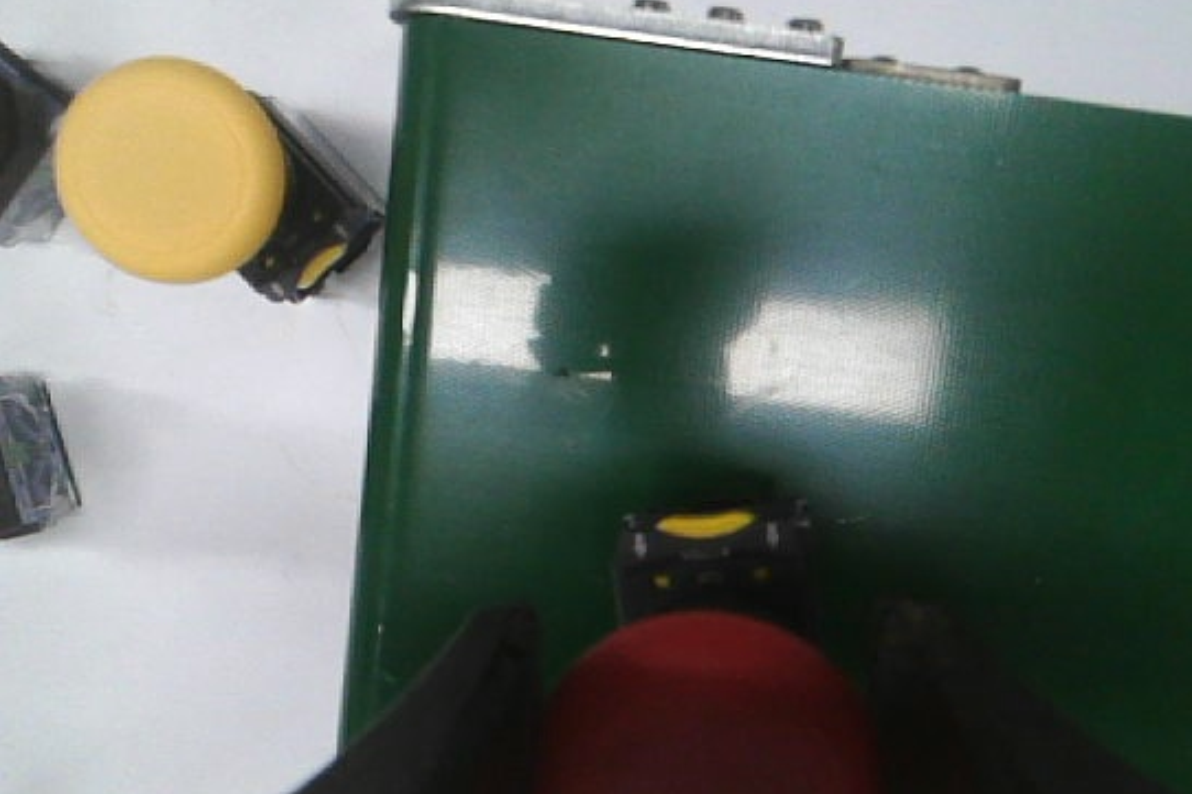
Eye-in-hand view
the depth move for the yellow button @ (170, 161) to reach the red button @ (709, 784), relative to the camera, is closer
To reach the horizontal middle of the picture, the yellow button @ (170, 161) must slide right.
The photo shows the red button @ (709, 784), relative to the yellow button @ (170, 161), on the right.
